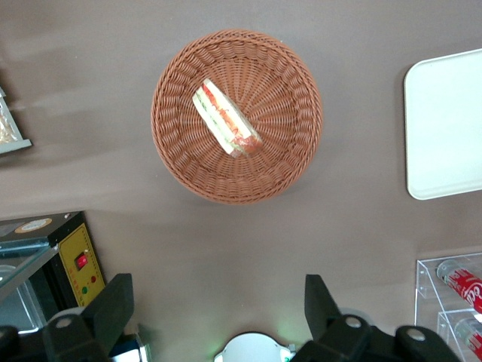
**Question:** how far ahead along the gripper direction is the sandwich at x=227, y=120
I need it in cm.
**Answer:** 30.9

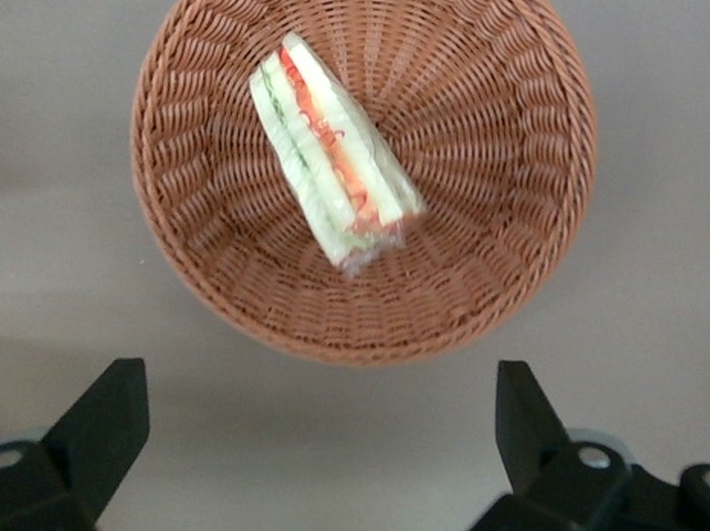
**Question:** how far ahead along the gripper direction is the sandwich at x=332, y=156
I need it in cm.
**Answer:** 17.1

